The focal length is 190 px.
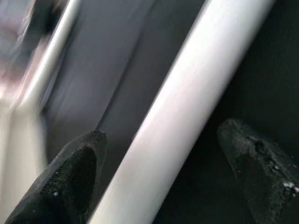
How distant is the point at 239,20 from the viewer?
0.10 m

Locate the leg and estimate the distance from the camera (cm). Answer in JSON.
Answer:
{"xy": [187, 107], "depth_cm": 10.0}

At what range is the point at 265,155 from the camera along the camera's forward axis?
0.07 meters

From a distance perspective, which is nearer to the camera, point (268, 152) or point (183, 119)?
point (268, 152)

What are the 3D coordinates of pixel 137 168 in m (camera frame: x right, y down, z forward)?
(-0.007, 0.032, 0.103)

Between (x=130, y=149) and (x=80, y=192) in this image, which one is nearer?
(x=80, y=192)

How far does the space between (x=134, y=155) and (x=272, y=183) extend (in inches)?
2.58

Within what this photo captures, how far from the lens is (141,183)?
0.10 meters

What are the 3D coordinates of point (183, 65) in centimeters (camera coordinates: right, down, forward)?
(1.8, -2.4, 10.4)

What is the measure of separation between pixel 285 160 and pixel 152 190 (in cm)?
6.3

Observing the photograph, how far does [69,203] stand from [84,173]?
12 millimetres

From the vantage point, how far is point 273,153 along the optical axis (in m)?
0.07

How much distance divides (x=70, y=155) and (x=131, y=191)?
0.150 feet

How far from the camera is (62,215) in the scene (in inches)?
2.36

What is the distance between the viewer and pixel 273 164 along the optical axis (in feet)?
0.21

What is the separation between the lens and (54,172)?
6.4cm

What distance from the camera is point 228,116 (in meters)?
0.10
